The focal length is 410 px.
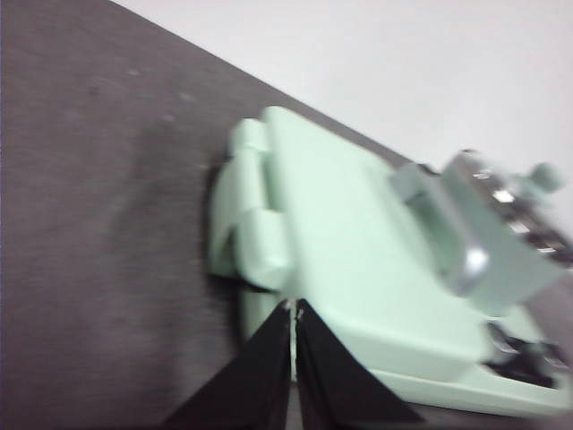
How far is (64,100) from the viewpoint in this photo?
367mm

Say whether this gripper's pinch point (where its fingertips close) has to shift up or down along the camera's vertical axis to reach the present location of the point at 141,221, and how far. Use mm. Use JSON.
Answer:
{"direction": "up", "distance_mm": 25}

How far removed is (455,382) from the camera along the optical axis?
293mm

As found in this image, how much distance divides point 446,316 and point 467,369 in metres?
0.039

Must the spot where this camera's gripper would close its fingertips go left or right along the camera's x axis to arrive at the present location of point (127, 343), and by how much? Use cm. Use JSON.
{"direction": "left", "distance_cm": 9.8}

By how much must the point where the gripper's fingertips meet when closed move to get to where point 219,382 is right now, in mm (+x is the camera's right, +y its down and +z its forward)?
(-15, 3, -45)

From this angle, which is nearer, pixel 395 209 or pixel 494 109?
pixel 395 209

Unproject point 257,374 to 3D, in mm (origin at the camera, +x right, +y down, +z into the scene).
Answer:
(-7, 32, 81)

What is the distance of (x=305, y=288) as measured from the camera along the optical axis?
0.228 m

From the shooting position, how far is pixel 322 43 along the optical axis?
689 mm

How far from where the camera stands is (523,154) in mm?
929

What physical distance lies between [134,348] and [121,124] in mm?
233

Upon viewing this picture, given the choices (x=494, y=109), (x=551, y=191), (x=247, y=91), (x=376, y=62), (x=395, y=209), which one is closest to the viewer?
(x=395, y=209)

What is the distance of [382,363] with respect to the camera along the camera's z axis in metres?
0.250

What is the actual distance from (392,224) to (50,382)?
258mm

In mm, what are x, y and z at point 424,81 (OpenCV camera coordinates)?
(247, -251, 768)

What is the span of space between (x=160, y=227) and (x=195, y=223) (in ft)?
0.111

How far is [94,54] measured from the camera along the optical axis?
0.455 metres

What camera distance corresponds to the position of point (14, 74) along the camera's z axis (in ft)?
1.159

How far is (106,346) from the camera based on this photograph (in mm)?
232

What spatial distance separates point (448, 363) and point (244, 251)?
15.3 cm

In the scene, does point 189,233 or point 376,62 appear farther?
point 376,62

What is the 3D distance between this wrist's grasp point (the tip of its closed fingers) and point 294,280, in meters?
0.112

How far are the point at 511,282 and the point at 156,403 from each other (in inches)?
12.51

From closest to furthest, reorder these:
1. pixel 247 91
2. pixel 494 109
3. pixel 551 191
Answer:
1. pixel 551 191
2. pixel 247 91
3. pixel 494 109

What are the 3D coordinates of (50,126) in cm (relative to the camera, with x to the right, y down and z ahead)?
(-19.7, -7.2, 33.2)

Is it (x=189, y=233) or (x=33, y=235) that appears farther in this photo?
(x=189, y=233)
